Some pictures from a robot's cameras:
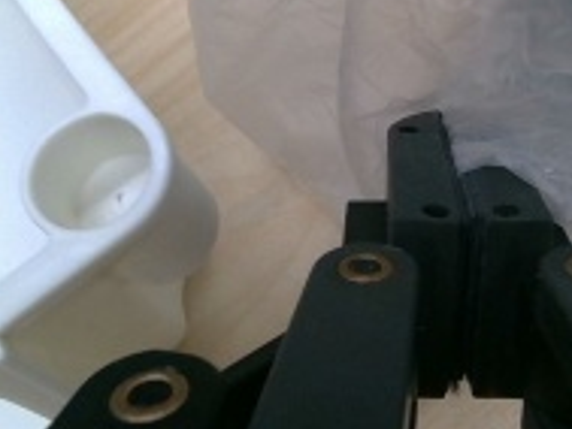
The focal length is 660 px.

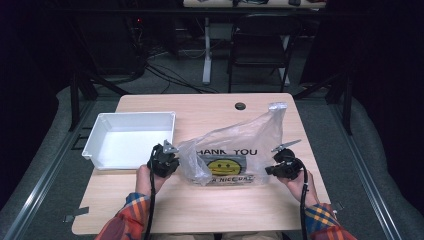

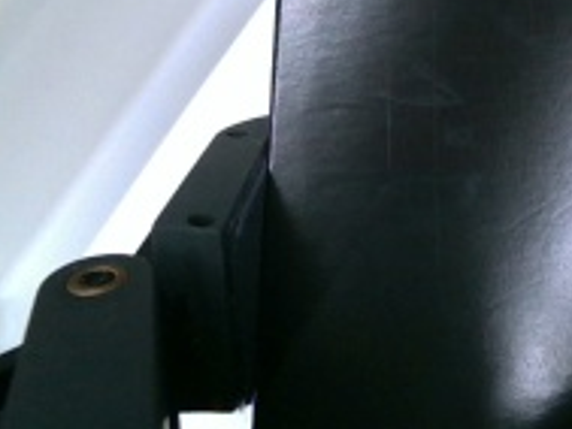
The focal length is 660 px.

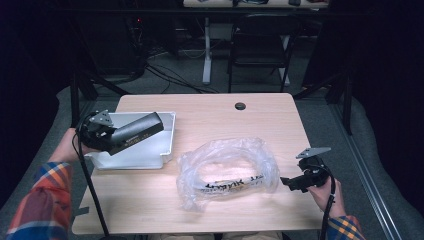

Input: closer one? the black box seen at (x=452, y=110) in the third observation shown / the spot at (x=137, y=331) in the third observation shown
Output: the spot at (x=137, y=331) in the third observation shown
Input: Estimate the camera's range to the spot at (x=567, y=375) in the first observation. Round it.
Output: 0.06 m
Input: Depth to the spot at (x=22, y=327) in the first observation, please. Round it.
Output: 0.08 m
